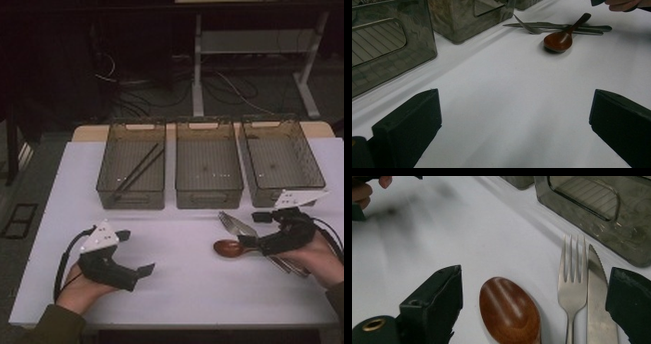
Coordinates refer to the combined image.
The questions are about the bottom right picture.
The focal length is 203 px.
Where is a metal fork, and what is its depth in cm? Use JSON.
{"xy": [572, 276], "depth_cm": 17.6}
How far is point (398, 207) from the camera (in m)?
0.33
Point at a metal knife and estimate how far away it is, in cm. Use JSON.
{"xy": [598, 308], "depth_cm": 15.2}
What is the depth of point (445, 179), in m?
0.35
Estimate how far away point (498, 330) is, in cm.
14.7
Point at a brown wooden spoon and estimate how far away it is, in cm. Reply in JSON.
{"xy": [511, 313], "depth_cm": 14.9}
